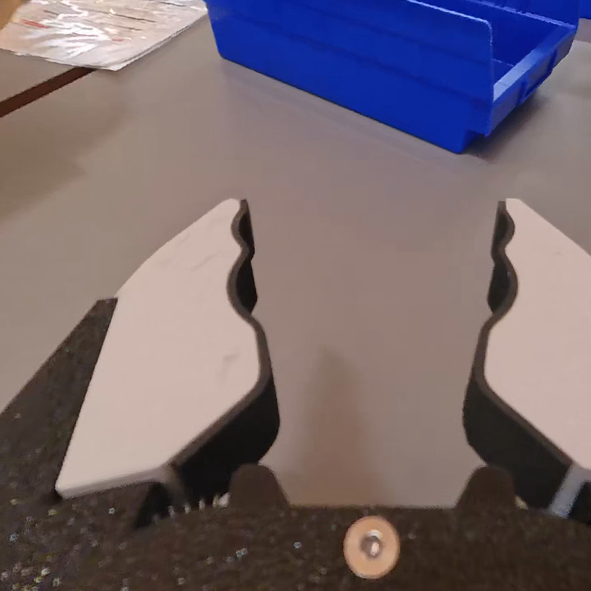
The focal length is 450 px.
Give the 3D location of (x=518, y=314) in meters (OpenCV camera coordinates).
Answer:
(0.042, 0.003, 0.079)

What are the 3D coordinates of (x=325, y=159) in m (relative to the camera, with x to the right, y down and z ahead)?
(0.025, -0.103, 0.324)

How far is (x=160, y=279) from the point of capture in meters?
0.100

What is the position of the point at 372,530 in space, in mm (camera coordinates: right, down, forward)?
(10, 26, 54)

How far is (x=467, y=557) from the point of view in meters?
0.050

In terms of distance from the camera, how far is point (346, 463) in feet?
0.631

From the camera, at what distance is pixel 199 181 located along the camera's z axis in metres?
0.314

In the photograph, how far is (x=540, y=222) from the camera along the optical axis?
3.94 inches

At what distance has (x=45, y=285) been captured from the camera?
0.861 ft

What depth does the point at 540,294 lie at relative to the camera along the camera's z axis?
83 mm

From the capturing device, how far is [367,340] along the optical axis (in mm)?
227

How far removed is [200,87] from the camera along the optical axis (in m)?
0.397
